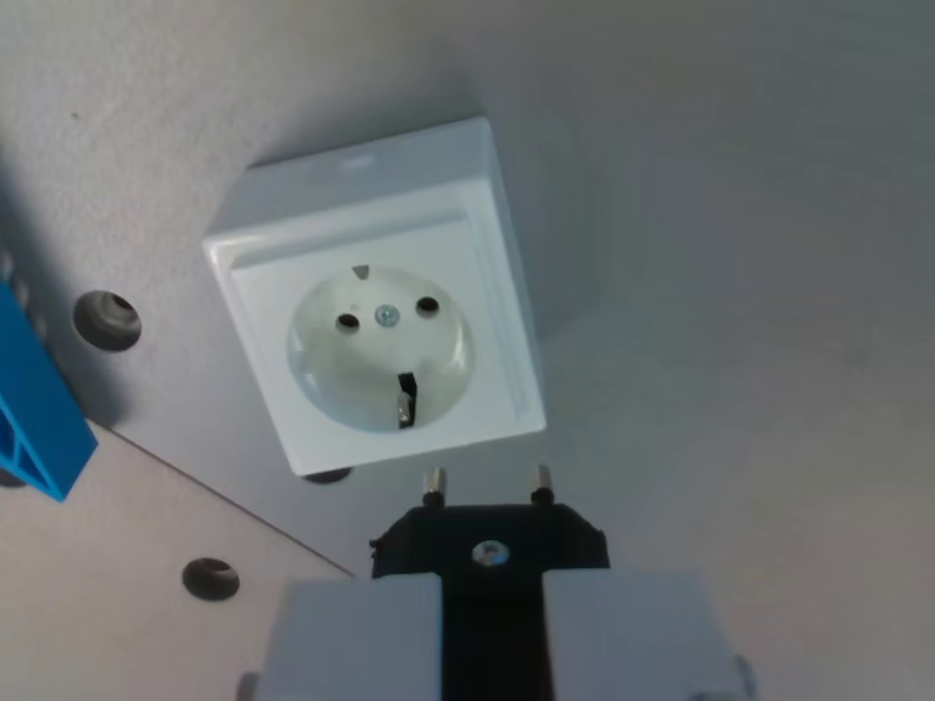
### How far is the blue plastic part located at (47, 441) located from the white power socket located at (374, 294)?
9.8 centimeters

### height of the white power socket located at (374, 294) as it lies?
5.1 centimeters

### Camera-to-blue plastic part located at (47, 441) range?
23.1 centimeters

